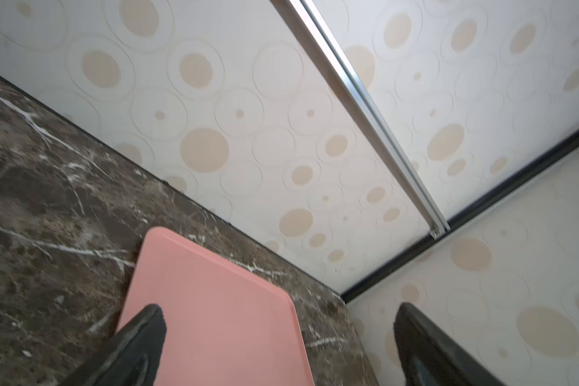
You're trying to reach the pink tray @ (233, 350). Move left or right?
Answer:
Left.
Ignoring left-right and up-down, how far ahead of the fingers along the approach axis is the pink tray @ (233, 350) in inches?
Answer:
6.5 inches.
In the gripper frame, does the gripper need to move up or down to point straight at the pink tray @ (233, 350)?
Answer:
Down.
